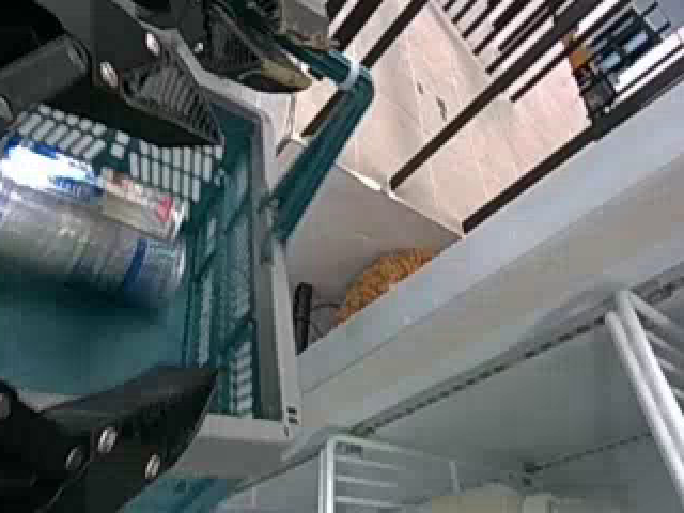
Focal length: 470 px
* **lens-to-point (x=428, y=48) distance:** 211.2 cm.
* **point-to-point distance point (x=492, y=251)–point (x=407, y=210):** 98.9 cm.
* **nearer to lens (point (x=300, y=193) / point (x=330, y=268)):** Point (x=300, y=193).
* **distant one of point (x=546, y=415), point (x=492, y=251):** Point (x=546, y=415).
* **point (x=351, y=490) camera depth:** 41.8 cm.
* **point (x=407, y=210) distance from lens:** 124.5 cm.
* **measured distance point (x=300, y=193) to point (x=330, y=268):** 115.3 cm.
